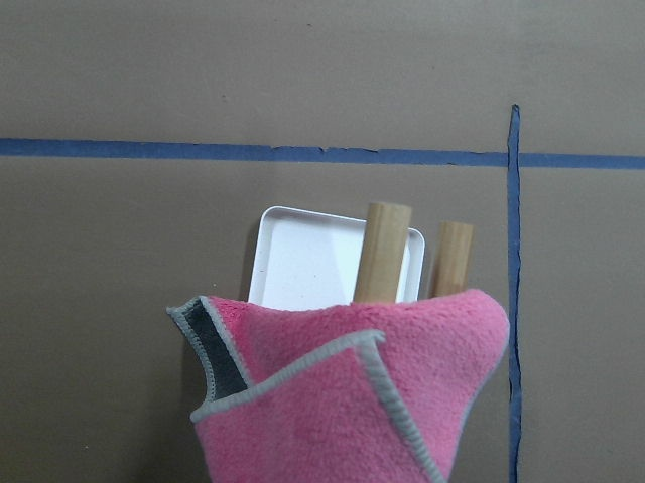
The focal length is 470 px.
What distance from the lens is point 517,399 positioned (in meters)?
0.327

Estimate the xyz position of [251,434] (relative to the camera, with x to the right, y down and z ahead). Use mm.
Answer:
(-25, 66, 164)

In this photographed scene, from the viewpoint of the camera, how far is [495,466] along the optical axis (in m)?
0.324

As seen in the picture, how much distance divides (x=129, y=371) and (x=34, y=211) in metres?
0.106

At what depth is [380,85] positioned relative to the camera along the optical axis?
1.000ft

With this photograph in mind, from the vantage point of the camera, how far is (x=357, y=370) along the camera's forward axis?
14.4cm

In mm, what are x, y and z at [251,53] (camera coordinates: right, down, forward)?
(-44, -117, 288)

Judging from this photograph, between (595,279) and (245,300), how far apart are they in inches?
9.83

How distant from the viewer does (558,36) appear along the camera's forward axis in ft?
1.086

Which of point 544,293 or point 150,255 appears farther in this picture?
point 544,293

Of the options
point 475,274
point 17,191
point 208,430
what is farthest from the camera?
point 475,274

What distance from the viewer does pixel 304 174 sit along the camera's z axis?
0.295 meters

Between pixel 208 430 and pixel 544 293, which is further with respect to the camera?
pixel 544 293

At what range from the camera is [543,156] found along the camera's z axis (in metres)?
0.329

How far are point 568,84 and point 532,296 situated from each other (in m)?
0.154

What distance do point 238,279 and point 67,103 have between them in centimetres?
14.0

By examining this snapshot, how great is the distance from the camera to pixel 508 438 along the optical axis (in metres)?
0.326

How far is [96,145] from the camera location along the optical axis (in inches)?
10.63

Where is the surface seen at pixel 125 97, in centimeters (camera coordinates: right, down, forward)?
(-11.5, -8.6, 27.3)

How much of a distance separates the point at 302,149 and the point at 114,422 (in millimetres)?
198

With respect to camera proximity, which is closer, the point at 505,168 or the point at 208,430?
the point at 208,430

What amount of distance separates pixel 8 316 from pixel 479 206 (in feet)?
0.971

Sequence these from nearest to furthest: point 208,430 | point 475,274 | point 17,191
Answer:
point 208,430, point 17,191, point 475,274
